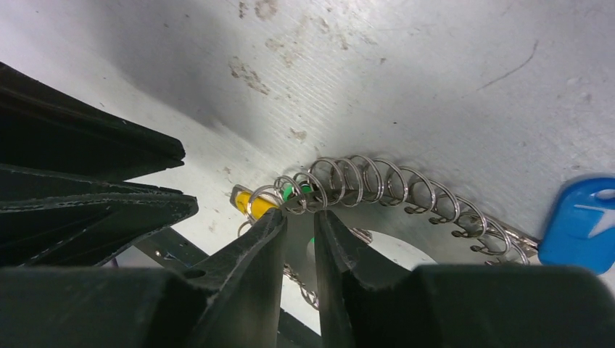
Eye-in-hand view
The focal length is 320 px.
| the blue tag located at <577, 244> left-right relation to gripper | right |
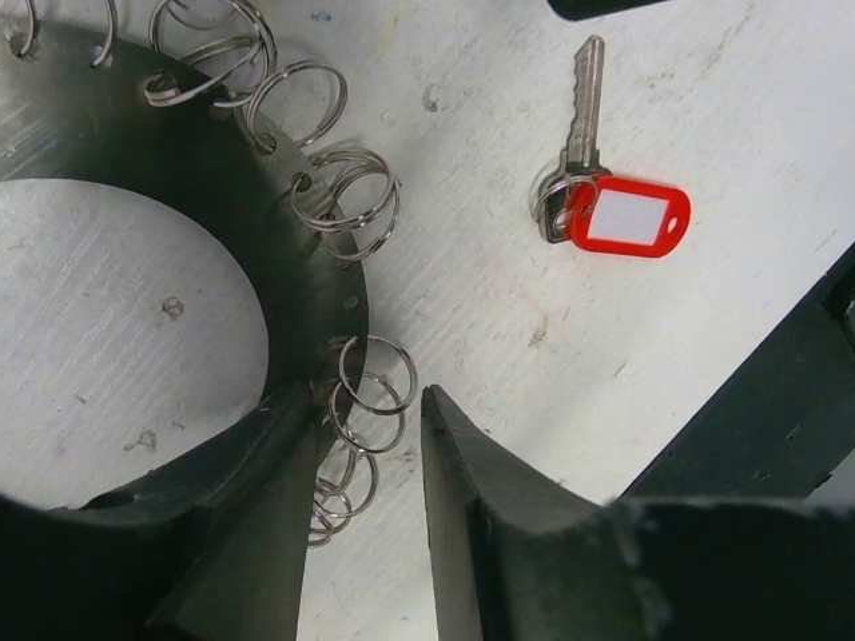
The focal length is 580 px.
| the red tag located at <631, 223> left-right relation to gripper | right |
